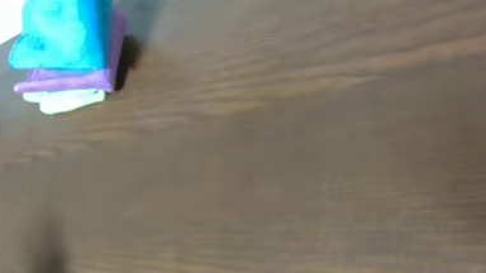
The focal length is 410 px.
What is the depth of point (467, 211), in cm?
26.3
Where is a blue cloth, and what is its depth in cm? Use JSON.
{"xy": [62, 43], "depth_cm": 50.7}
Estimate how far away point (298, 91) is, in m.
0.381
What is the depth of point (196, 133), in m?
0.437
